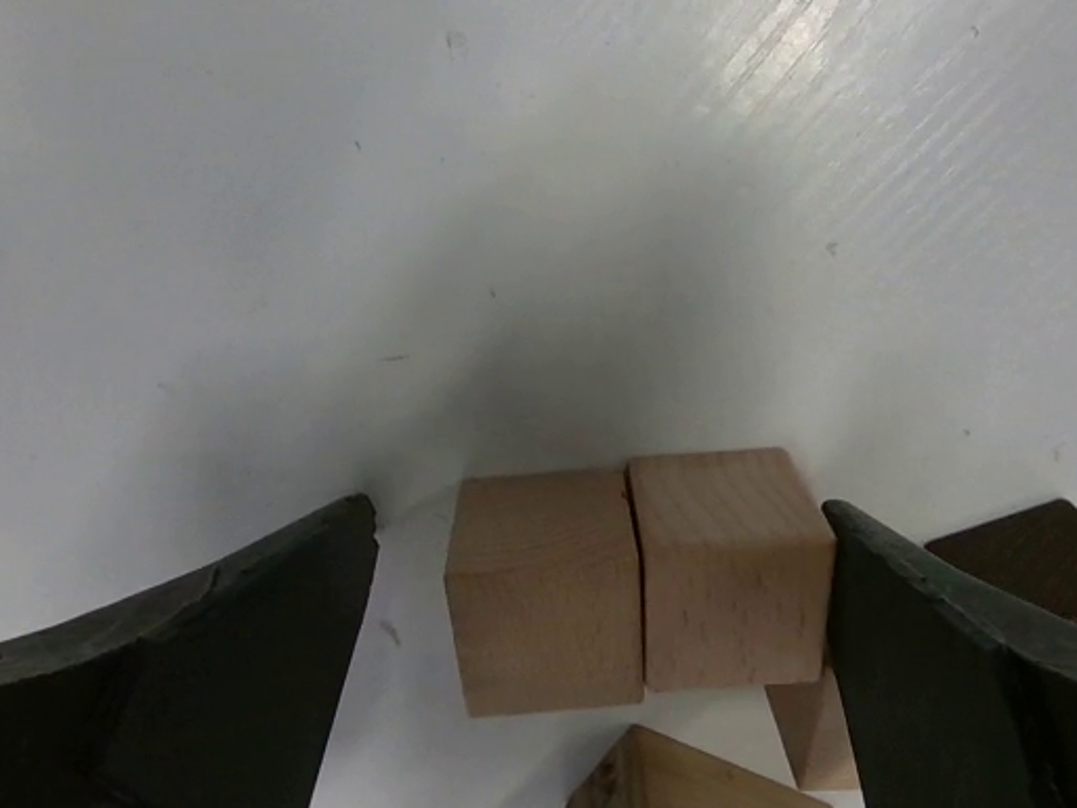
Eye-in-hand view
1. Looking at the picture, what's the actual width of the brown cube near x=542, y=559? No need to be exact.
1 inch
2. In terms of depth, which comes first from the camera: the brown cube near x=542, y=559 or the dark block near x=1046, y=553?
the brown cube
